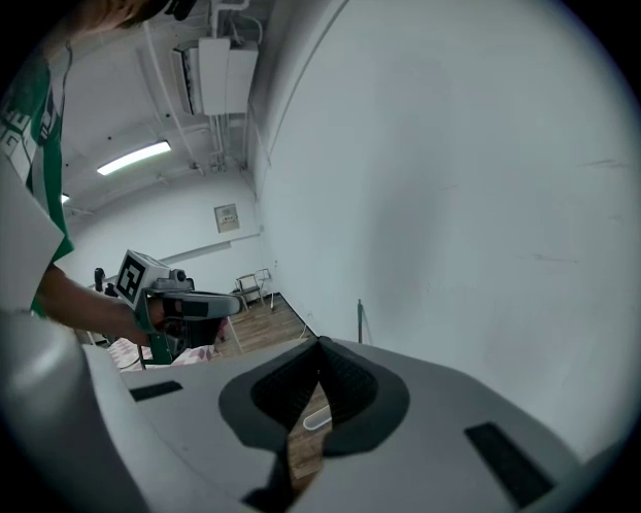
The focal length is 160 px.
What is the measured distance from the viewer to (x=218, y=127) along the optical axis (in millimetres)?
1535

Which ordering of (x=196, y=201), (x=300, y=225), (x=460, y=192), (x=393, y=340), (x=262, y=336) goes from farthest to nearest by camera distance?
1. (x=196, y=201)
2. (x=262, y=336)
3. (x=300, y=225)
4. (x=393, y=340)
5. (x=460, y=192)

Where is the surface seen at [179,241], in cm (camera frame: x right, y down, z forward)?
(-266.1, -29.2, 237.5)

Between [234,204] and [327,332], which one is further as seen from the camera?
[234,204]

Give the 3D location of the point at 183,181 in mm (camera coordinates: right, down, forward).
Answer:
(-2687, -1480, 2337)

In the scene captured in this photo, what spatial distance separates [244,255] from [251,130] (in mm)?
2152

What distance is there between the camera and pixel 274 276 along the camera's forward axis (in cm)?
276.5

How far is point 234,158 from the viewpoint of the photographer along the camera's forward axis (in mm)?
2342

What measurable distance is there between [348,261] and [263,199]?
1962mm

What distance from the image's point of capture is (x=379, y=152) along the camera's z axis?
0.422 m

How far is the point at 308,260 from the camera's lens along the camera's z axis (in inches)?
45.81

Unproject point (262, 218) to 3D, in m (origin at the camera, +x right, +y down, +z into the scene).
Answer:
(-1.001, -0.649, 2.566)

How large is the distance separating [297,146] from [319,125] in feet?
1.011

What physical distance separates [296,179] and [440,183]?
923 mm

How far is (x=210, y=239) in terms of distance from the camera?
261.0 cm

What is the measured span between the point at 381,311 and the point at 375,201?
0.428 meters

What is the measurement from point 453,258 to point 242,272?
3.172 metres

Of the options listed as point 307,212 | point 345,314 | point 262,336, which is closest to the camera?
point 345,314

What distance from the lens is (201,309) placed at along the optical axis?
0.161 meters

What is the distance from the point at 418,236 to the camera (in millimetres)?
393

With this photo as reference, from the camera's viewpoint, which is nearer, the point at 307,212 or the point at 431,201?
the point at 431,201

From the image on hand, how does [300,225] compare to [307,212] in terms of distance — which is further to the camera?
[300,225]

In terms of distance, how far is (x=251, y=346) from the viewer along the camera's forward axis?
5.364 ft
